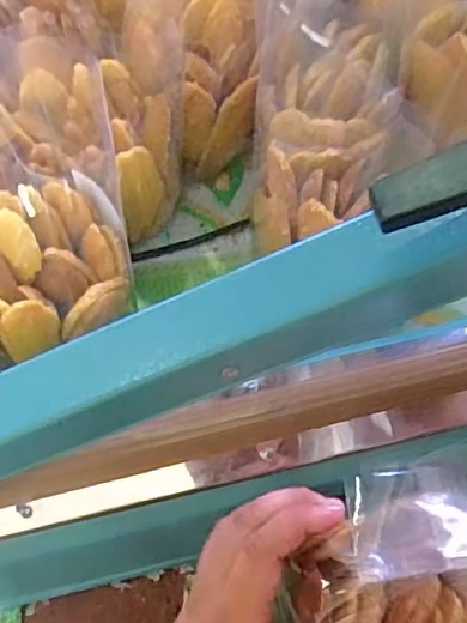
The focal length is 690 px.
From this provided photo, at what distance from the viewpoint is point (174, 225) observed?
19.56 inches

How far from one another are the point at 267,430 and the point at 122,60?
0.823ft

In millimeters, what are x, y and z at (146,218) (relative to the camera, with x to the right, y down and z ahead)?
(-54, -54, 469)

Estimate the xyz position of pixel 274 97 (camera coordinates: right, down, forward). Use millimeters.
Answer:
(26, -122, 447)

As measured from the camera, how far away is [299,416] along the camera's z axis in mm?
339

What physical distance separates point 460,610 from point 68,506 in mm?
191

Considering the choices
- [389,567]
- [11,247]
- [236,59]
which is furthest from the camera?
[236,59]

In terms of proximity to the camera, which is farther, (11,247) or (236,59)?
(236,59)

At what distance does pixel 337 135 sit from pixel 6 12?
222 millimetres

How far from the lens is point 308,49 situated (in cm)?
46.0

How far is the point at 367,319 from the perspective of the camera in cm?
29.8

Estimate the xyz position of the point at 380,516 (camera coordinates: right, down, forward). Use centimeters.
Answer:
(6.5, 9.1, 29.3)

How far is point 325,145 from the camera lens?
0.43 metres

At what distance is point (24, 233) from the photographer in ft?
1.34

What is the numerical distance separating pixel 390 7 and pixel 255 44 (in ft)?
0.28

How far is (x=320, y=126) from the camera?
16.74 inches

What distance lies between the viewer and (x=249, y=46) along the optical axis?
466 mm

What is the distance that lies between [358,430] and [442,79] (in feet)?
0.72

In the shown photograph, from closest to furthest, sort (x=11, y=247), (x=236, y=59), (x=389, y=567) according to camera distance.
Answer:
(x=389, y=567)
(x=11, y=247)
(x=236, y=59)

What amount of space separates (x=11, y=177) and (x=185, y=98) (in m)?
0.11

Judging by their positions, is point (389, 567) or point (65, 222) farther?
point (65, 222)

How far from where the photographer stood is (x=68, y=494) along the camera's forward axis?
1.091 ft
